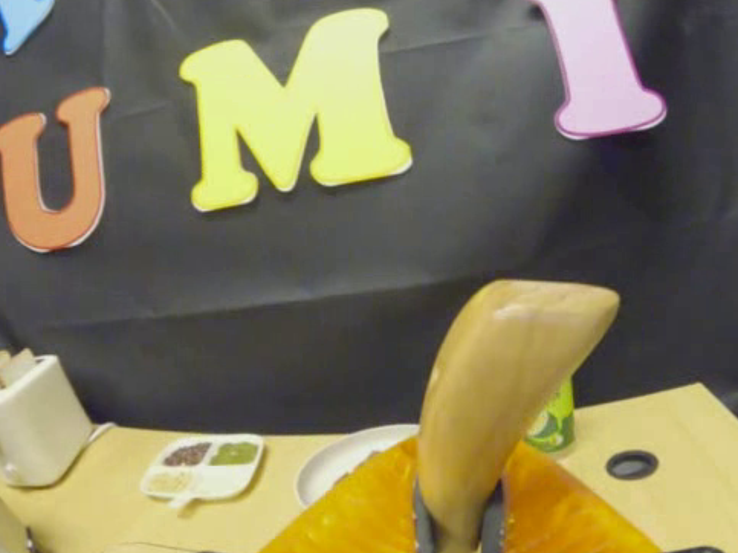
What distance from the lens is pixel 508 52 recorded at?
59.1cm

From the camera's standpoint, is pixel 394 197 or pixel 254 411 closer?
pixel 394 197

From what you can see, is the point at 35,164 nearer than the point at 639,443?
No

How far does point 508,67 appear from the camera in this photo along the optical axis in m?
0.59

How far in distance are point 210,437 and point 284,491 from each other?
0.19 meters

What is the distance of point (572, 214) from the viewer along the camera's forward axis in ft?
2.05

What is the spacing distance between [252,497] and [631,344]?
1.901 feet

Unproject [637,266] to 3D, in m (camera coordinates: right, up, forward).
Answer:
(0.384, 0.011, 0.630)

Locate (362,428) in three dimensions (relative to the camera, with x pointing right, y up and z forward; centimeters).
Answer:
(-1.6, -27.5, 75.3)

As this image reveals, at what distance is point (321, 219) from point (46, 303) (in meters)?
0.57

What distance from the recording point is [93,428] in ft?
2.34

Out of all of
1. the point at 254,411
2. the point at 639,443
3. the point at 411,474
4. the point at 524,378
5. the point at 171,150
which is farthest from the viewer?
the point at 254,411

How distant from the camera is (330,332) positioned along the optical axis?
2.368ft

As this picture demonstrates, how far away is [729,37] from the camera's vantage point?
1.653ft

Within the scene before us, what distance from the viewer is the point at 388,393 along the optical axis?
733mm

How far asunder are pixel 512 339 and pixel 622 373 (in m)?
0.71

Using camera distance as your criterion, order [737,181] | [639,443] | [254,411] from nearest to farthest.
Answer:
[639,443], [737,181], [254,411]

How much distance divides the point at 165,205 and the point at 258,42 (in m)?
0.32

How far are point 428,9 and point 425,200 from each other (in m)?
0.32

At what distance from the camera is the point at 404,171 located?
2.169 ft

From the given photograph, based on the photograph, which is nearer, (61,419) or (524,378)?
(524,378)

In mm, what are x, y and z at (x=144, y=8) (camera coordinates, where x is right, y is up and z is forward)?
(-412, 503, 665)

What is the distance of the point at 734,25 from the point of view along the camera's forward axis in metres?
0.49
